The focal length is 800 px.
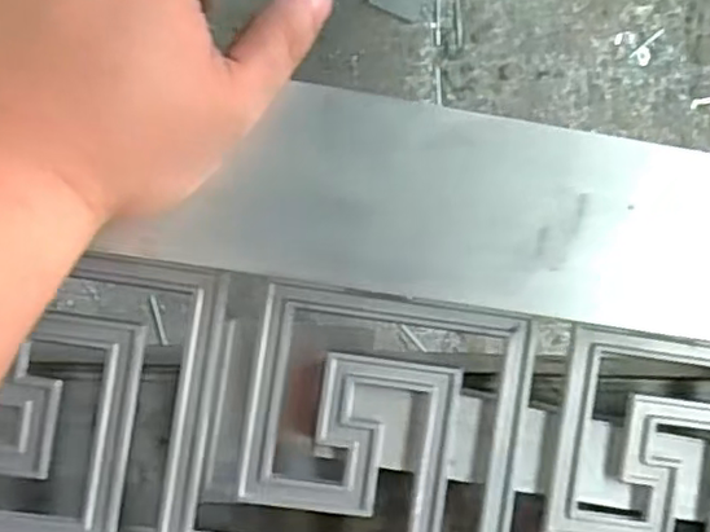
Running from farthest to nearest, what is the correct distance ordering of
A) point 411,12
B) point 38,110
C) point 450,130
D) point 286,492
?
1. point 411,12
2. point 286,492
3. point 450,130
4. point 38,110

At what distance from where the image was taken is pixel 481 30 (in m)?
0.805

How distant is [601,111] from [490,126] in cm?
56.9

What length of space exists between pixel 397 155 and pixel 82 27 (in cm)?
11.1

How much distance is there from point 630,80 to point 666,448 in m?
0.566

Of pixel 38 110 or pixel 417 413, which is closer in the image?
pixel 38 110

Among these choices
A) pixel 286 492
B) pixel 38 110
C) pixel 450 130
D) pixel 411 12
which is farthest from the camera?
pixel 411 12

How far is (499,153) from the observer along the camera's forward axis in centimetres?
28.7

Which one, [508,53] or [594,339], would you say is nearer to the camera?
[594,339]

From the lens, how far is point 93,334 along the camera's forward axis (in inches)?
12.45

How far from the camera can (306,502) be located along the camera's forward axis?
0.324 metres

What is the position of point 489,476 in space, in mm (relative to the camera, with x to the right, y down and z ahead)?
(55, 87, 328)

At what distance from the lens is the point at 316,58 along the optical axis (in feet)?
2.620

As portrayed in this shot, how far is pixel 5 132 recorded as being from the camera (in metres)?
0.224

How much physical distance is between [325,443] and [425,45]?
56.9cm

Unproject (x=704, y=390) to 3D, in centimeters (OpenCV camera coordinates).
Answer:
(16.4, 5.8, 37.1)

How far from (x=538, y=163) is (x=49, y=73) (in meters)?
0.164

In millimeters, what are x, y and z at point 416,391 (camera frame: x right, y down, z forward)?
(25, 51, 328)

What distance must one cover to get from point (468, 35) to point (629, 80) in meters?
0.170

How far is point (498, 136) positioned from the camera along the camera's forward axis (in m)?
0.286

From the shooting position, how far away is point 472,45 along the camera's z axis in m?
0.803

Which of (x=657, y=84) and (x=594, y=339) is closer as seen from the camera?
(x=594, y=339)

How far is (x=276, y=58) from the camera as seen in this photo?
10.49 inches
